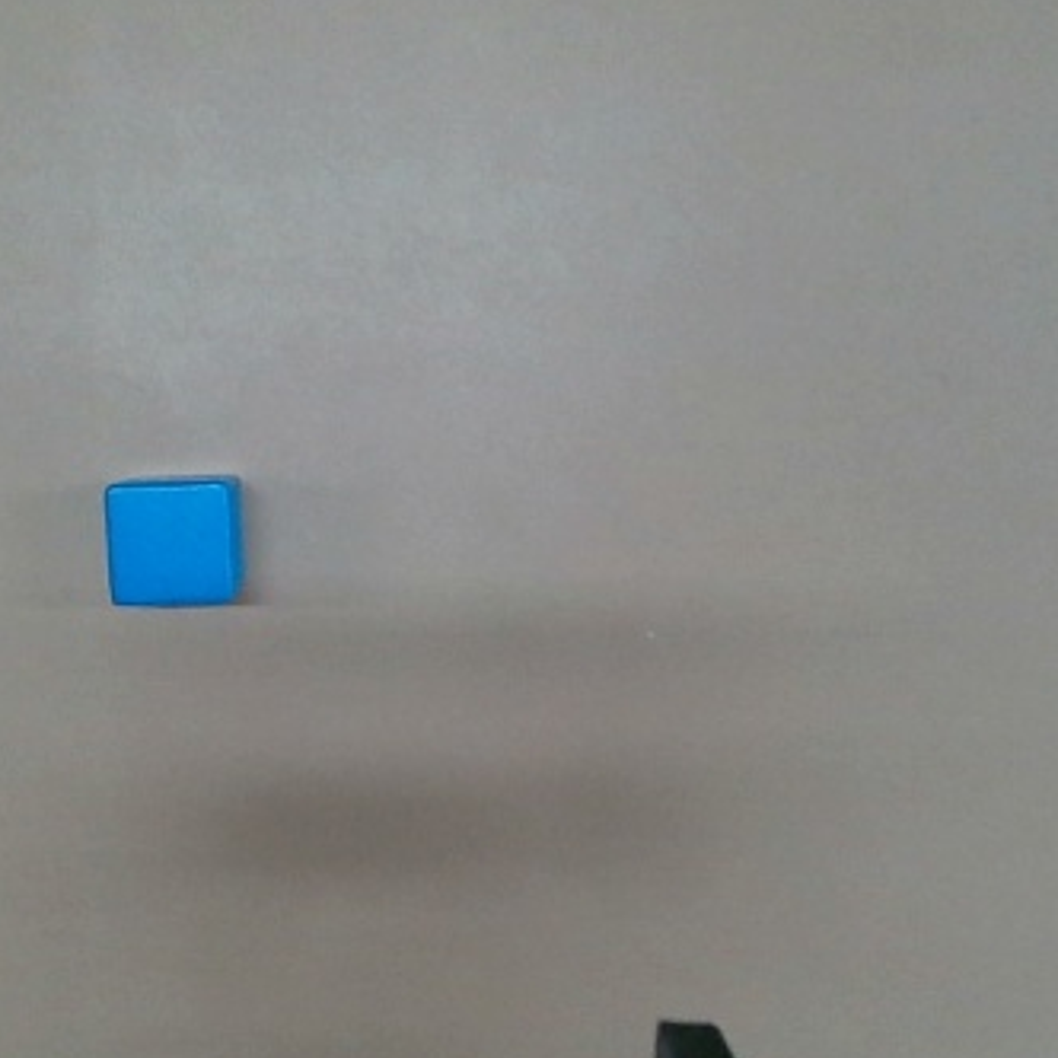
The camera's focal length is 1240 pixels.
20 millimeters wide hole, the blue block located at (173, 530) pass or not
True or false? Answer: False.
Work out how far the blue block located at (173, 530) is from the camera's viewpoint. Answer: It's roughly 49.3 centimeters from the lens.
